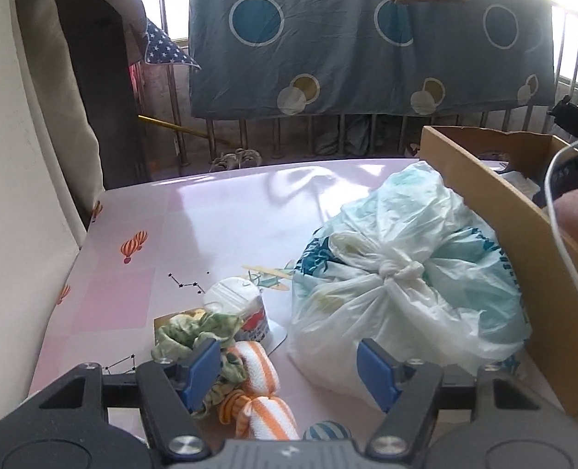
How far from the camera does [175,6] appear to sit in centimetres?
123.1

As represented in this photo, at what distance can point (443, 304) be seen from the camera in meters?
0.229

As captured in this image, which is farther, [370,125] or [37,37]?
[370,125]

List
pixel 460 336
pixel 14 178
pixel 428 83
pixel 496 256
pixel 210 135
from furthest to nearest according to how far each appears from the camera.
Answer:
pixel 210 135 > pixel 428 83 > pixel 14 178 > pixel 496 256 > pixel 460 336

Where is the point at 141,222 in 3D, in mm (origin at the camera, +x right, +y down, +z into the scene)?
(-219, -20, 480)

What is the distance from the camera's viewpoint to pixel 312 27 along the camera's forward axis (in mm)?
1192

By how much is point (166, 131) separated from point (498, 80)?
5.140 feet

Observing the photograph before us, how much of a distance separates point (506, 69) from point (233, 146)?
54.01 inches

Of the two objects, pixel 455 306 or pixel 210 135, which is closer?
pixel 455 306

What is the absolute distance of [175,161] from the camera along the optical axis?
5.076 feet

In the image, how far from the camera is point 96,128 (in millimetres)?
663

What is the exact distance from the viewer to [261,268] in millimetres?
392

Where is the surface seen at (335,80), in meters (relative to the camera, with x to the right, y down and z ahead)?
(0.189, -0.648, 1.327)

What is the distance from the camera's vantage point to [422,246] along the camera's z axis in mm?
259

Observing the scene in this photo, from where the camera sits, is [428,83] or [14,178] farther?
[428,83]

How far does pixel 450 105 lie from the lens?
1371 mm

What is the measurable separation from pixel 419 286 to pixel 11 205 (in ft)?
1.365

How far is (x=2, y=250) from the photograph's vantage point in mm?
270

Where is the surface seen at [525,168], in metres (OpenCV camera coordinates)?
(0.395, -0.120, 0.471)

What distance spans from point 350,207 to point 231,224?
0.556 ft

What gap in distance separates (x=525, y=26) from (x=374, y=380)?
180.4cm

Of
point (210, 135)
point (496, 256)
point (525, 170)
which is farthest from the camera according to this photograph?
point (210, 135)

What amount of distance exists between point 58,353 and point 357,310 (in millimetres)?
314
